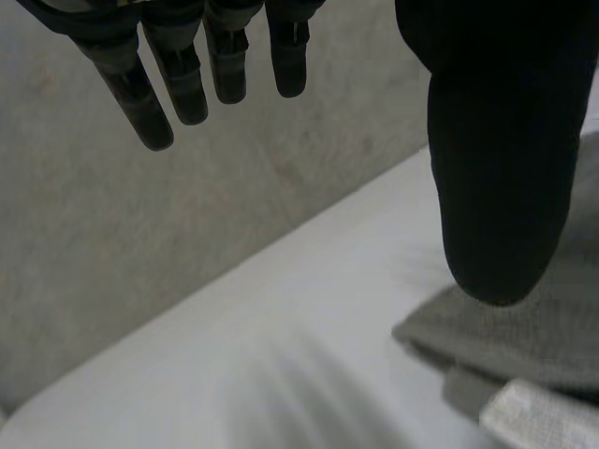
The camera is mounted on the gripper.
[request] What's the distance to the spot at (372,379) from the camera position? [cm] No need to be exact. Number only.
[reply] 31
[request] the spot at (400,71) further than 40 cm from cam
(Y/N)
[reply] Y
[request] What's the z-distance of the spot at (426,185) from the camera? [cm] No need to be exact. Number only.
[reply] 63
